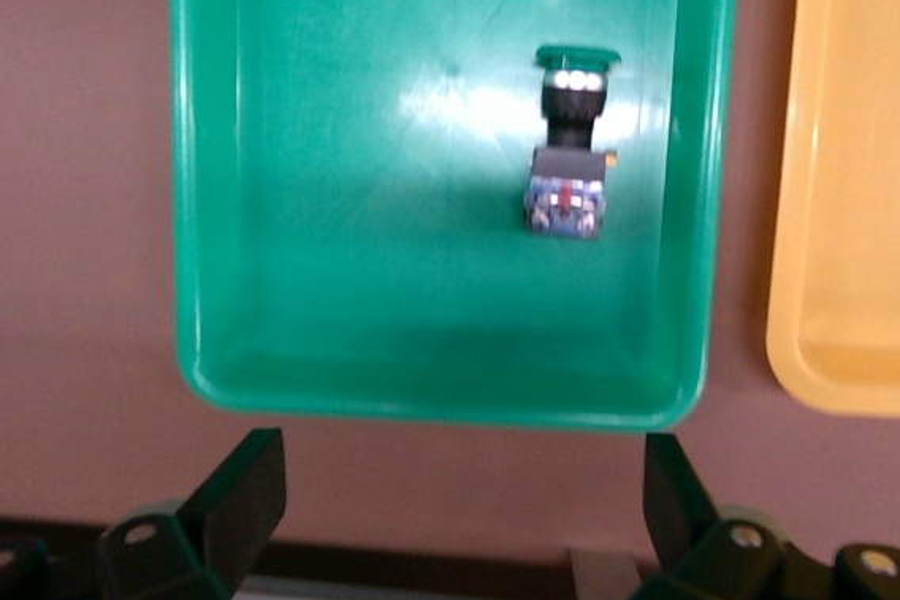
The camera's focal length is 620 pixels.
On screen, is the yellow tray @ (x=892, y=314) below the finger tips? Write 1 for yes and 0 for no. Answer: 0.
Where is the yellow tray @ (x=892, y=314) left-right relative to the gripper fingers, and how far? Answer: 20.2 cm to the right.
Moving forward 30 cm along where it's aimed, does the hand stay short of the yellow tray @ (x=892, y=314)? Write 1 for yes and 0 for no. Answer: 0
